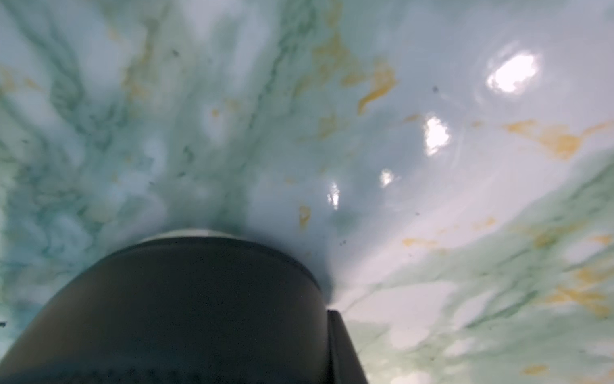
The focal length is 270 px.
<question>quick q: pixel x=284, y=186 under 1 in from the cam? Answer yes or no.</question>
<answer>no</answer>
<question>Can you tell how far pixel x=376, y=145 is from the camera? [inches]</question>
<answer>Relative to the camera, pixel x=376, y=145 sits at a depth of 2.5 in.</answer>
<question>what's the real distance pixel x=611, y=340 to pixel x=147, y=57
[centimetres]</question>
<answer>Pixel x=611, y=340 and pixel x=147, y=57 sit about 16.9 cm from each other.</answer>
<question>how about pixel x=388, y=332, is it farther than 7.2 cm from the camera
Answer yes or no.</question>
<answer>yes</answer>
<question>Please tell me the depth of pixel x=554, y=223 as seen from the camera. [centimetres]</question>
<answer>The camera is separated from pixel x=554, y=223 by 7.3 cm.</answer>
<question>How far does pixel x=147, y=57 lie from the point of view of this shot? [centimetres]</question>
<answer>Pixel x=147, y=57 lies at roughly 5.5 cm from the camera.</answer>
